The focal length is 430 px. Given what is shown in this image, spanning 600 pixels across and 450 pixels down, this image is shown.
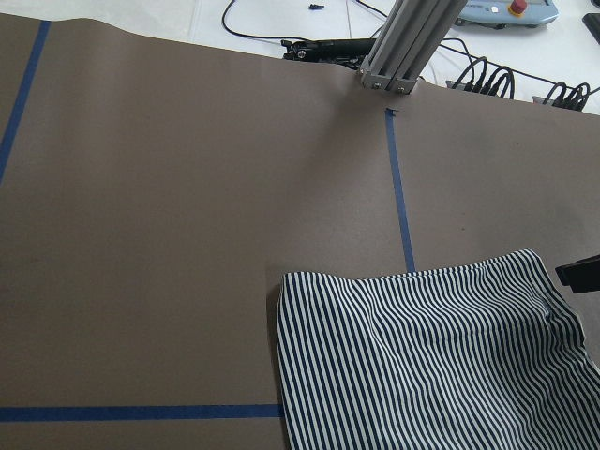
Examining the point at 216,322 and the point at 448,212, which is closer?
the point at 216,322

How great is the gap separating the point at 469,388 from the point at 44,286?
0.387m

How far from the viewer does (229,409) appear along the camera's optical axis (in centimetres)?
35.5

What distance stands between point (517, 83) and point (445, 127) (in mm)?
330

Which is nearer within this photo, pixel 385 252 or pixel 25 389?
pixel 25 389

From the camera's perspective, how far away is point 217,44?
0.661 m

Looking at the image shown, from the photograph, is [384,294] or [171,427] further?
[384,294]

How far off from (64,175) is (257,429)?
287mm

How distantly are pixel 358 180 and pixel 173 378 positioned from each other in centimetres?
27.7

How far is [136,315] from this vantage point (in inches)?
14.51

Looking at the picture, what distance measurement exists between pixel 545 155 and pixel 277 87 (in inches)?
14.42

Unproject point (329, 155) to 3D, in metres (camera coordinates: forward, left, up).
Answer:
(0.491, -0.033, 0.081)

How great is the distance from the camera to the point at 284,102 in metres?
0.508

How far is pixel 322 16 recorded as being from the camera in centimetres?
75.1

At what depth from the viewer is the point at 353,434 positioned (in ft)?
1.196

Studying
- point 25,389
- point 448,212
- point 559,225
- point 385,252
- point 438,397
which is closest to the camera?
point 25,389

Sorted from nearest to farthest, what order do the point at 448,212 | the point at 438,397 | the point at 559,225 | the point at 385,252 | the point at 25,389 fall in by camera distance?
the point at 25,389
the point at 438,397
the point at 385,252
the point at 448,212
the point at 559,225

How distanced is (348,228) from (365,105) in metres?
0.175

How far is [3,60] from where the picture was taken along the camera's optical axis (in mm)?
443

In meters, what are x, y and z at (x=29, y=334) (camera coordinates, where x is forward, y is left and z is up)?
(0.343, 0.214, -0.085)

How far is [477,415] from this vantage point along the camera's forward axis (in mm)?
397

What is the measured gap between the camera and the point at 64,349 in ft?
1.130

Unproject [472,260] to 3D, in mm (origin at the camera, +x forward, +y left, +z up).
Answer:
(479, -190, -37)
